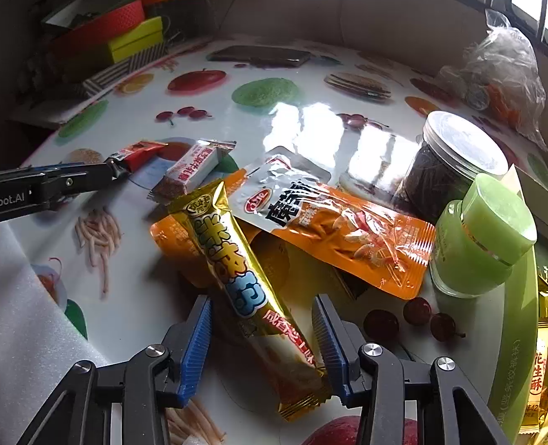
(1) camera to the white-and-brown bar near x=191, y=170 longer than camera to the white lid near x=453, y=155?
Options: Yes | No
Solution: Yes
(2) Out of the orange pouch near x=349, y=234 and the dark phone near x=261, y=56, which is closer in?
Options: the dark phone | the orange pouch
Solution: the orange pouch
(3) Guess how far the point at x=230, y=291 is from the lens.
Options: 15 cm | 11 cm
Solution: 11 cm
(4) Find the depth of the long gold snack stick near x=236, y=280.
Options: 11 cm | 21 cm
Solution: 11 cm
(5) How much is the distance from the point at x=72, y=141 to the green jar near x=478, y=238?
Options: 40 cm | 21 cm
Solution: 40 cm
